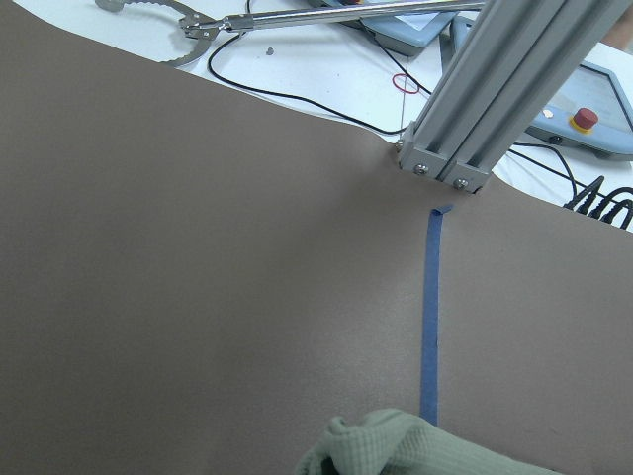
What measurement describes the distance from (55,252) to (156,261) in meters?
0.049

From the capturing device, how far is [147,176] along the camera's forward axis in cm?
28.0

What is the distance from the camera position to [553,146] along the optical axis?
0.639 m

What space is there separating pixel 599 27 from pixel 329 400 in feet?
0.815

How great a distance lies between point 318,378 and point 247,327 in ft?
0.149

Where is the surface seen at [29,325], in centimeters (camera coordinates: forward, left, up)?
(21.1, 13.2, -3.9)

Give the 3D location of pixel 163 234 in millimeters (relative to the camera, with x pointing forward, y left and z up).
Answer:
(260, 86, 4)

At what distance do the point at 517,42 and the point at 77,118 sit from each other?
270 mm

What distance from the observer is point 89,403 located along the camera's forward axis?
20.0 cm

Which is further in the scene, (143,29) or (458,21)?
(458,21)

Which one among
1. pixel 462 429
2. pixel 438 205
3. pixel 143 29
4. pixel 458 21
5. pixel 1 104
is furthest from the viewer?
pixel 458 21

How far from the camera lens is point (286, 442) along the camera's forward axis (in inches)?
8.41

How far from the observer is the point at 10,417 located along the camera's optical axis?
18.8 cm

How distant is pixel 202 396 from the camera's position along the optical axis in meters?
0.215

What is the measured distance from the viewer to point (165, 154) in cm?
29.4

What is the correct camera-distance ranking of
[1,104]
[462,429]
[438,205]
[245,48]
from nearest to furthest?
[462,429]
[1,104]
[438,205]
[245,48]

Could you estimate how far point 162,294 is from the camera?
9.40 inches

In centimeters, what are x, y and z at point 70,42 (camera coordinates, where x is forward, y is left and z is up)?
(33.0, 17.7, 14.3)

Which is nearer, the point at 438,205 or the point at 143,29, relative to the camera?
the point at 438,205

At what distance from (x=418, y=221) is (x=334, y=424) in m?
0.159

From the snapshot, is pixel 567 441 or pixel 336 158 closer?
pixel 567 441

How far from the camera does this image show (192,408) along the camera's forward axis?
0.211m

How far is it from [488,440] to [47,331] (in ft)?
0.744
